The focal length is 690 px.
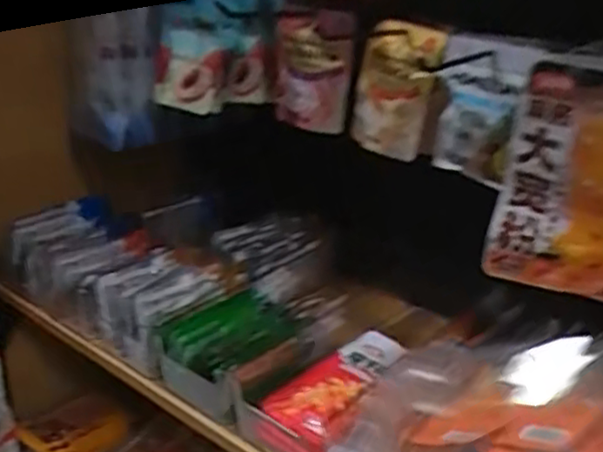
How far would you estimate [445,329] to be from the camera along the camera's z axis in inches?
24.05

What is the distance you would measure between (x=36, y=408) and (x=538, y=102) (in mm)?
710

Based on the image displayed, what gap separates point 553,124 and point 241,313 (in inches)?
12.98

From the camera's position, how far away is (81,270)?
695mm

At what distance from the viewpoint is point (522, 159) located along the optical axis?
0.46 m

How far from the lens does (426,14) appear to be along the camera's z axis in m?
0.66

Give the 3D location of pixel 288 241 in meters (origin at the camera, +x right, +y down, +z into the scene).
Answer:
(-0.014, 0.017, 0.769)

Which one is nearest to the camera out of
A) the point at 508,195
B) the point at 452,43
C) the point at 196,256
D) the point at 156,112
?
the point at 508,195

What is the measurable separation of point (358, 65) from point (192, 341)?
0.955 ft

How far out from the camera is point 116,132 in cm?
67.4

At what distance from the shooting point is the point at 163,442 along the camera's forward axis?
824mm

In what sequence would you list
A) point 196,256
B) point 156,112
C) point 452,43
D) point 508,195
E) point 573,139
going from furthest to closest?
point 196,256 → point 156,112 → point 452,43 → point 508,195 → point 573,139

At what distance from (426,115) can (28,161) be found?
1.389 feet

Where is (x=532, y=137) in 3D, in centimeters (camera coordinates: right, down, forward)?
(15.3, -5.8, 45.2)

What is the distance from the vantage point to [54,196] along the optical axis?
31.04 inches

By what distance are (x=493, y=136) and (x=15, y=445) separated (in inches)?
25.30

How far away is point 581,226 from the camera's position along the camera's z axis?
45.9cm

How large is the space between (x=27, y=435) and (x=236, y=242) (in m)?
0.34

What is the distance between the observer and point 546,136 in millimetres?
444

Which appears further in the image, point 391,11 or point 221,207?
point 221,207

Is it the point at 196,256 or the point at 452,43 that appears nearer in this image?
the point at 452,43

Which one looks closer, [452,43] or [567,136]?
[567,136]

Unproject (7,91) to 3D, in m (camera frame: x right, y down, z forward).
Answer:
(-0.257, -0.118, 0.621)
